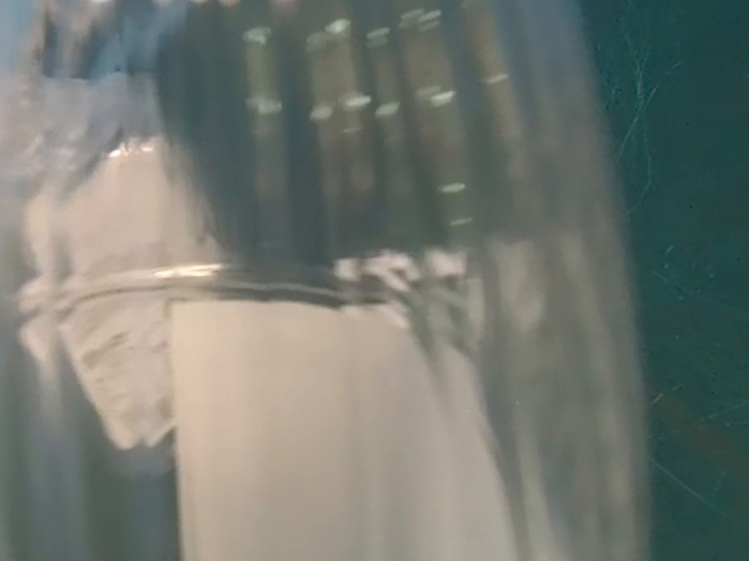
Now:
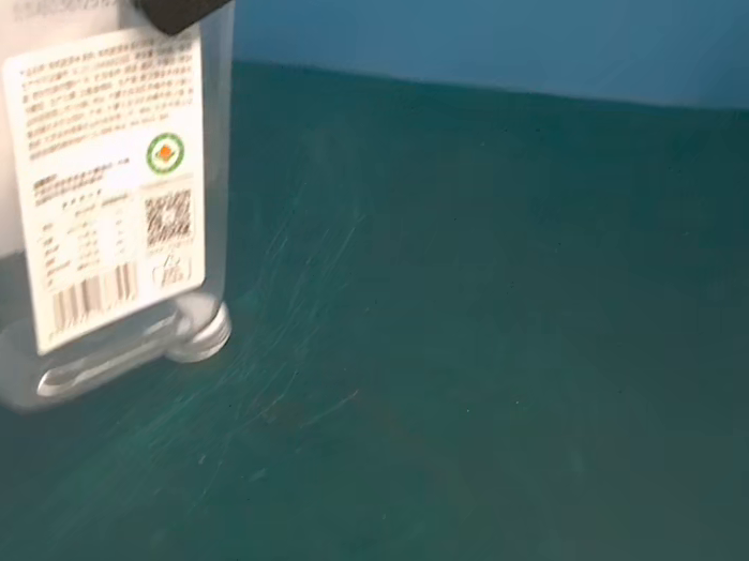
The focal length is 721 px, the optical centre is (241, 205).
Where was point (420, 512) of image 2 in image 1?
out of view
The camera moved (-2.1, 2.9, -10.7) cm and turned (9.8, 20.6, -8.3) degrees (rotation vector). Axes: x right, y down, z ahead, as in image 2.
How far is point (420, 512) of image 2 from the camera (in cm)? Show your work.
Match in image 1: out of view, so can't triangulate
Estimated depth: about 30.1 cm
